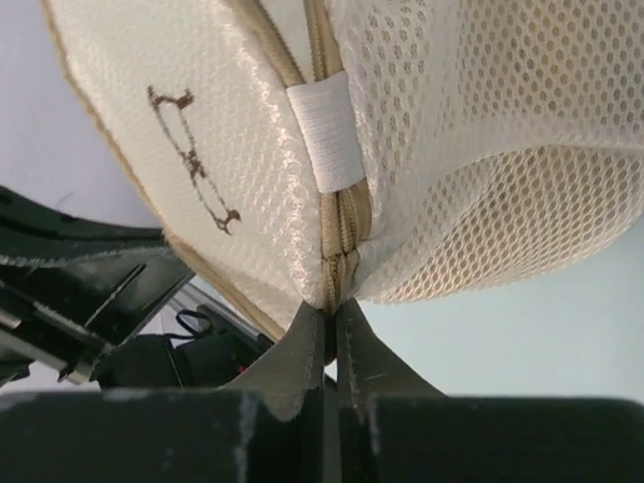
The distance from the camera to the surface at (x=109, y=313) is 0.270 m.
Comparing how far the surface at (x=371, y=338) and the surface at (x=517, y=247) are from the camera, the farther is the surface at (x=517, y=247).
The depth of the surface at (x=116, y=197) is 0.753 m.
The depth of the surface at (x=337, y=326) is 0.115 m.
